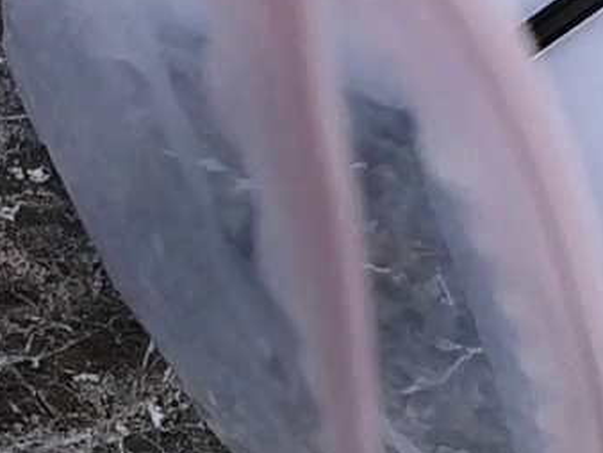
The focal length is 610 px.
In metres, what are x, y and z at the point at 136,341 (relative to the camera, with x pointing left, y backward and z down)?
(0.099, -0.354, 0.069)

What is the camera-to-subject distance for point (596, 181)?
62.6 cm

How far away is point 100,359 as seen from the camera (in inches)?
13.06

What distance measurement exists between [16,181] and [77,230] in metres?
0.05

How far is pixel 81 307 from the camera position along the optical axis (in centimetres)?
33.9

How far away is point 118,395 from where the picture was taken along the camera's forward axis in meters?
0.33

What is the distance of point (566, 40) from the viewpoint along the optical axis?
0.67 metres

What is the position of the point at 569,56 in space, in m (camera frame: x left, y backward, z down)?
(-0.320, -0.664, -0.203)

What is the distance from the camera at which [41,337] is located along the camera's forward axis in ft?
1.03

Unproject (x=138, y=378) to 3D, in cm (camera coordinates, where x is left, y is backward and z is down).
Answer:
(9.5, -34.1, 8.9)

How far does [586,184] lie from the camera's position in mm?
636

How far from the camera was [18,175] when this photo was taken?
0.35 meters

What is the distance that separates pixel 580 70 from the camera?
65.2 cm
